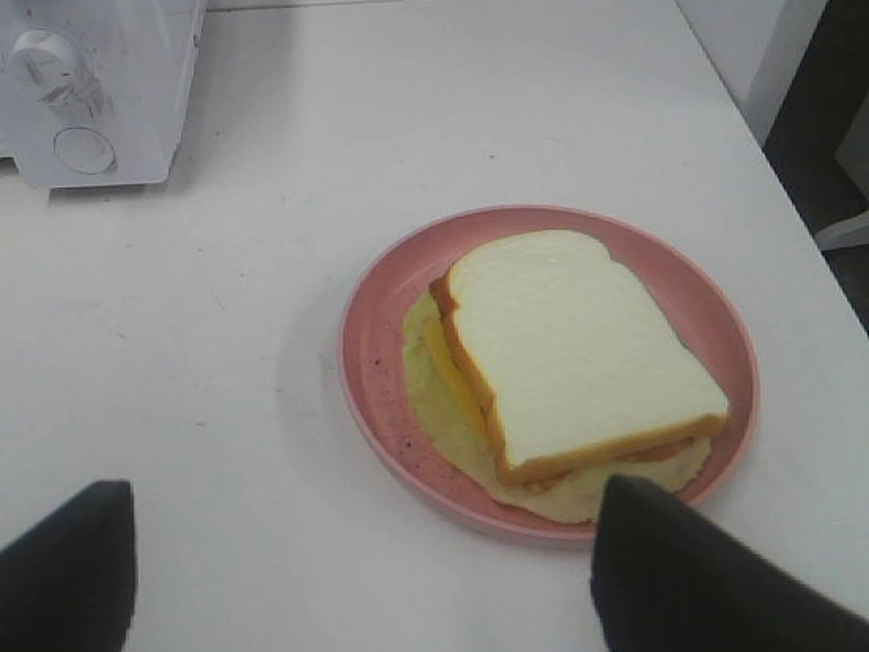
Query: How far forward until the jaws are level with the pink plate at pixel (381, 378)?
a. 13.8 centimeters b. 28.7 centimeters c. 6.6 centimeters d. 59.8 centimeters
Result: b. 28.7 centimeters
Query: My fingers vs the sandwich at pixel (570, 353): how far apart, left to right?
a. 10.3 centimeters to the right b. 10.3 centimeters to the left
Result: a. 10.3 centimeters to the right
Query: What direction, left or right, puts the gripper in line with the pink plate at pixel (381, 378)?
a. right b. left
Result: a. right
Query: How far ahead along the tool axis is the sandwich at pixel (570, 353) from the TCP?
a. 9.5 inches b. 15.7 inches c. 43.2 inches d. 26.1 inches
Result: a. 9.5 inches
